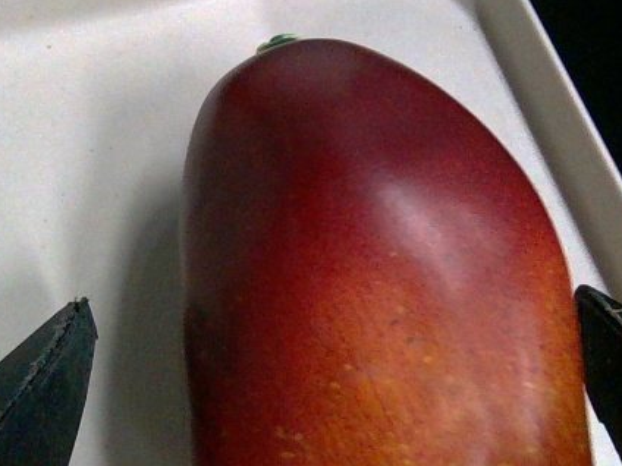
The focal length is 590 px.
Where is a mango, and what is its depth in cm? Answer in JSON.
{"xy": [382, 307], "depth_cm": 7.1}
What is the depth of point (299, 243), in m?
0.08
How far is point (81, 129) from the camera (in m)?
0.14
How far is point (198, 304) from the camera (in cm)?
8.2
